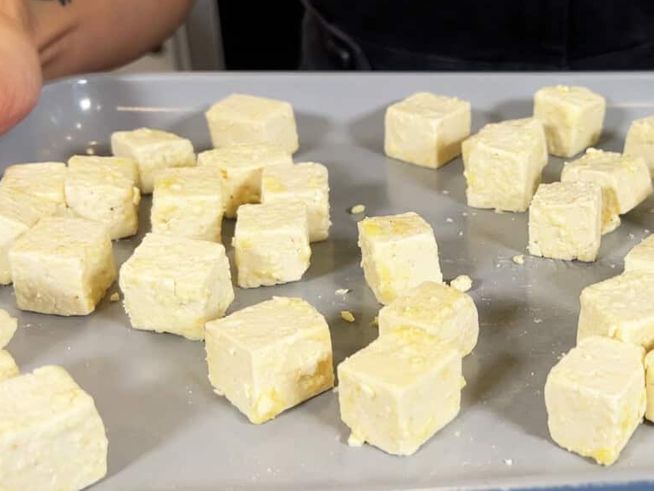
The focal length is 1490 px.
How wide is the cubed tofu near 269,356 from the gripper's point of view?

~26 mm.

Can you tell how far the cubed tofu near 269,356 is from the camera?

~344 mm.

